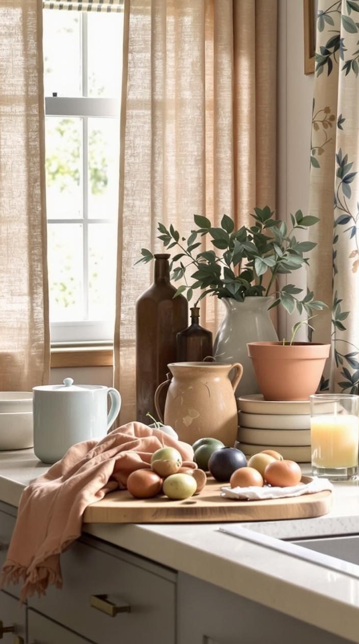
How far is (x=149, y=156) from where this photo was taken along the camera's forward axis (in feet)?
10.5

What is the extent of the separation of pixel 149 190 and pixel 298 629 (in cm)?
157

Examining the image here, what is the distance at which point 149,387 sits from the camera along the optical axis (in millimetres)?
2999

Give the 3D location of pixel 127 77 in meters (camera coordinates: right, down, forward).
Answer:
(-0.11, -0.53, 3.17)

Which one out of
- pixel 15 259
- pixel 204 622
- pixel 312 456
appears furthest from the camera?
pixel 15 259

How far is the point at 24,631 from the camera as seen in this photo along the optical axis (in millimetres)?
2599

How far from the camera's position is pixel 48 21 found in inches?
131

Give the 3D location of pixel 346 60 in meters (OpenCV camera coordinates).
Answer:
(0.32, -0.50, 2.76)

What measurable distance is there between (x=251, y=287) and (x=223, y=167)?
1.56ft

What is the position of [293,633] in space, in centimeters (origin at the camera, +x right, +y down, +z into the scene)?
(14, 38, 180)

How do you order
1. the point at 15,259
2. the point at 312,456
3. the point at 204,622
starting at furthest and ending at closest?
the point at 15,259, the point at 312,456, the point at 204,622

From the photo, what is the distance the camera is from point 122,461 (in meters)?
2.33

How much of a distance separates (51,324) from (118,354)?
0.84 feet

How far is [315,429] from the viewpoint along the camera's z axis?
250 centimetres

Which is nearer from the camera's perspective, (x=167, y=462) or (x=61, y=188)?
(x=167, y=462)

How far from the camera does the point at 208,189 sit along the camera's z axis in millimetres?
3291

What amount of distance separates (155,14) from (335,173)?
2.01 ft

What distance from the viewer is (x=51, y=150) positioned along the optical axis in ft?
11.0

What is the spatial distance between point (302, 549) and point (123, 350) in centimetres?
129

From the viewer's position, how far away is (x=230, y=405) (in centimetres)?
267

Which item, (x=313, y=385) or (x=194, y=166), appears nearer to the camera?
(x=313, y=385)

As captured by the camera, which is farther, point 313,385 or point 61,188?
point 61,188

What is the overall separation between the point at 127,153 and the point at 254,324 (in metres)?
0.55
